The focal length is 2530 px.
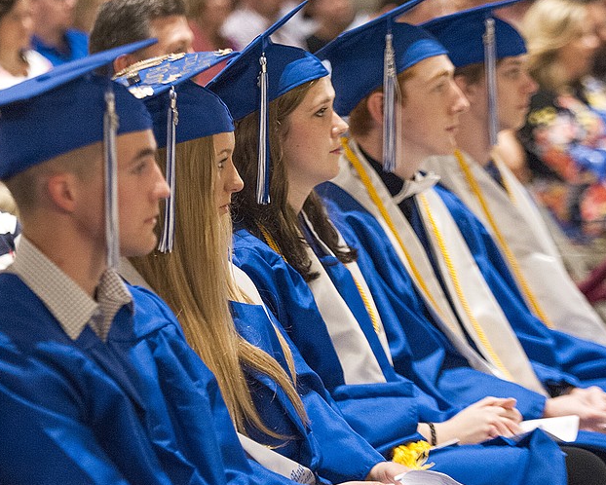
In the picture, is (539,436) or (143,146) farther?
(539,436)

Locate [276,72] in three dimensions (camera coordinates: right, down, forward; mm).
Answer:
(-62, -395, 5891)

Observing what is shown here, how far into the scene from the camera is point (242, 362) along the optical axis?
495 cm

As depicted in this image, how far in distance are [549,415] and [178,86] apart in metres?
2.18

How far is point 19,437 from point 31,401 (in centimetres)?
6

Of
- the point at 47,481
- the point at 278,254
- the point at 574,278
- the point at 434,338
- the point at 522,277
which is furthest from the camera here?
the point at 574,278

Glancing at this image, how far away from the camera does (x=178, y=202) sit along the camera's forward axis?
4862mm

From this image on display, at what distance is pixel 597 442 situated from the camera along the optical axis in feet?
19.7

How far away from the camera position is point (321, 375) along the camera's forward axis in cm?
581

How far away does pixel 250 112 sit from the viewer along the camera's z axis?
5.77 metres

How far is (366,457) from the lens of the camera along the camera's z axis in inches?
208

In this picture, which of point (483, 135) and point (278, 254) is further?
point (483, 135)

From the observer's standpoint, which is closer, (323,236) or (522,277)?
(323,236)

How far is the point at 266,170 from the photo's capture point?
5.67 metres

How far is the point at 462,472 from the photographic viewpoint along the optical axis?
5.67 metres

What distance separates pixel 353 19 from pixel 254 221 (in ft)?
37.2

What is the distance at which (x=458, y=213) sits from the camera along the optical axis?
7656mm

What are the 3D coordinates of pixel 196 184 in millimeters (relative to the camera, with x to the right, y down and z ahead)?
(-205, -112, 4877)

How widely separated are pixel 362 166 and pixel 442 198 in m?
0.64

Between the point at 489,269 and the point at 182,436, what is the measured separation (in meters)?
3.52

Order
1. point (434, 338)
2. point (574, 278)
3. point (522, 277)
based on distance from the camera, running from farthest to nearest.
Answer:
point (574, 278)
point (522, 277)
point (434, 338)

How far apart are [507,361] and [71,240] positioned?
10.9 ft

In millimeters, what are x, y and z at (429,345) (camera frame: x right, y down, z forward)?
(337, 275, 6767)
